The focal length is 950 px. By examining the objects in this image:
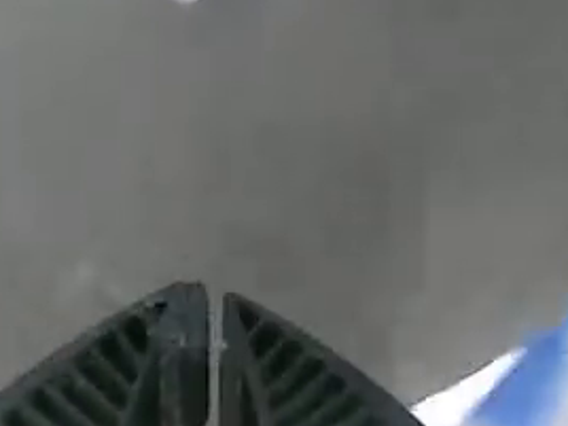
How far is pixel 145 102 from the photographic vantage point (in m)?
0.21

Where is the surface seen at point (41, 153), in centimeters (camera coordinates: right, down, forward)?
(-5.3, -1.3, 21.0)

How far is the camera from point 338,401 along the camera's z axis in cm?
10.9

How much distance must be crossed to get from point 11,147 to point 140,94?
0.03m

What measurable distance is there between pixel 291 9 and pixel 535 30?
2.16 inches

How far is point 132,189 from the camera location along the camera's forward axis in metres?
0.21

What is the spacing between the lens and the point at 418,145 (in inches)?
8.48

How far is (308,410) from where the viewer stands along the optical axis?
0.361 feet

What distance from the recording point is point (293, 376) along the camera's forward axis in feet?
0.38

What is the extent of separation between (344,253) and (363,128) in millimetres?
29

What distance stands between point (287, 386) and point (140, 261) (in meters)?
0.11

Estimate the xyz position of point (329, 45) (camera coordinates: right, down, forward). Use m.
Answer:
(0.010, -0.037, 0.207)

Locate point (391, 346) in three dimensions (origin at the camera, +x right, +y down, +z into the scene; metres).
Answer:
(0.025, 0.031, 0.228)

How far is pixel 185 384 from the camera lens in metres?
0.12

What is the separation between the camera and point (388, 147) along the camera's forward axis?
0.705 ft

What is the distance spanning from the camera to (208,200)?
0.21 meters
